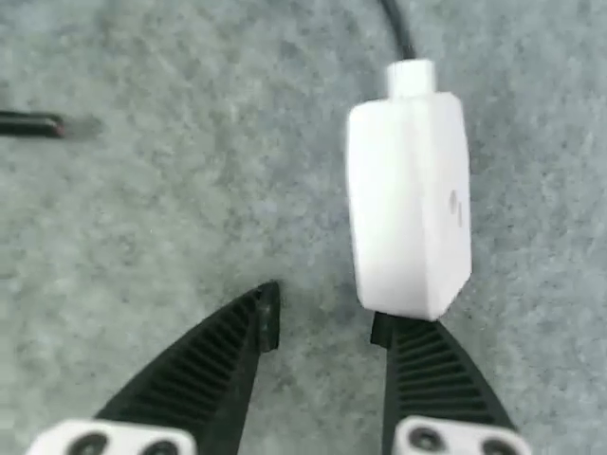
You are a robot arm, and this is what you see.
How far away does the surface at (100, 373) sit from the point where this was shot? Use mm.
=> ~130 mm.
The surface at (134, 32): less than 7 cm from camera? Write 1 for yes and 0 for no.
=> 0
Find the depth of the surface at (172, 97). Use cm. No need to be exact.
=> ~12 cm.
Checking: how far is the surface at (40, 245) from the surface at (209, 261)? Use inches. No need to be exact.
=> ~2 in.
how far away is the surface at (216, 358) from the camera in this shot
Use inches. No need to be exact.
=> ~4 in.
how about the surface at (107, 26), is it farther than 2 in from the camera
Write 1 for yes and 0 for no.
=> 1
